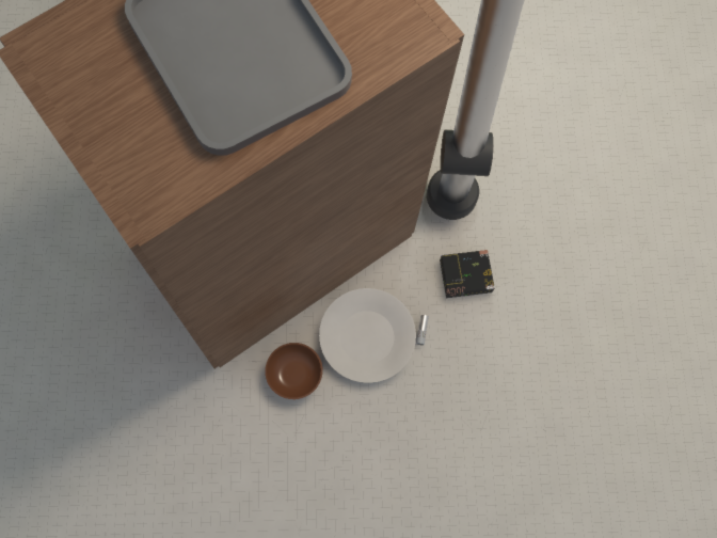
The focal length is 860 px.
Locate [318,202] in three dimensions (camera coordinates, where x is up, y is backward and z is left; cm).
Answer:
(8.3, -107.1, 5.0)

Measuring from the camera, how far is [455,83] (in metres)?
1.619

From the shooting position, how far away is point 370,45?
3.037 ft

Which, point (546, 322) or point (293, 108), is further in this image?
point (546, 322)

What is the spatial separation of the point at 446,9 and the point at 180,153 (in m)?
0.946

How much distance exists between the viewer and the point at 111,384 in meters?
1.429

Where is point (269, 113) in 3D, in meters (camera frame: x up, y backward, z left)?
(0.162, -0.894, 0.093)

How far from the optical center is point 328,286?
1.446 m

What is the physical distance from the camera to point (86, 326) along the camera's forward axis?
4.785 ft

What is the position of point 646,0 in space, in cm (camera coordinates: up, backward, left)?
(52.6, -168.6, -56.3)

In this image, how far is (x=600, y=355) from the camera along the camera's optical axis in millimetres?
1466

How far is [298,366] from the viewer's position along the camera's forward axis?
4.734ft

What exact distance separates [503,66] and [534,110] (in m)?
0.450

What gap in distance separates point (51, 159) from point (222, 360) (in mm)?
503

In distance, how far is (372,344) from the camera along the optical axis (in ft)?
4.783

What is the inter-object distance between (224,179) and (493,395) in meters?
0.739

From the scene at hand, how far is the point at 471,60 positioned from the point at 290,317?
1.763ft

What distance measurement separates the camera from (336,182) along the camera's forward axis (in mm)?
1051

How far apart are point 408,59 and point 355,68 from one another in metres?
0.058
